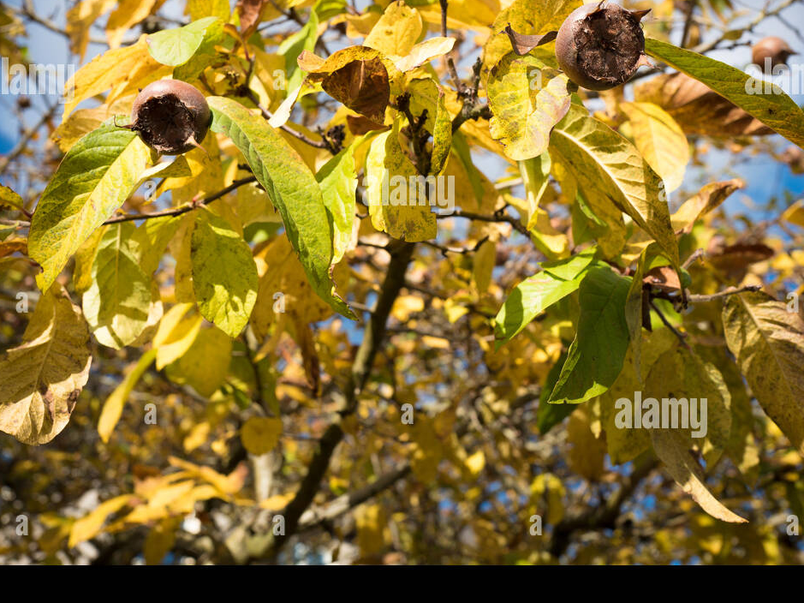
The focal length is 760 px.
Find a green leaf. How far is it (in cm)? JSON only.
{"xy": [284, 190], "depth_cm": 27.0}
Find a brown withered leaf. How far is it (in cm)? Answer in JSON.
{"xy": [698, 107], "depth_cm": 40.0}
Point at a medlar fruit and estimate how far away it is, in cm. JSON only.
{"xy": [600, 45], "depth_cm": 27.3}
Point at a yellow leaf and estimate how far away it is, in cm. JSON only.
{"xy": [785, 372], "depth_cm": 34.7}
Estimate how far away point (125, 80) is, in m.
0.361
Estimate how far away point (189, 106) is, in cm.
29.2
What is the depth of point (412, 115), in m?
0.320
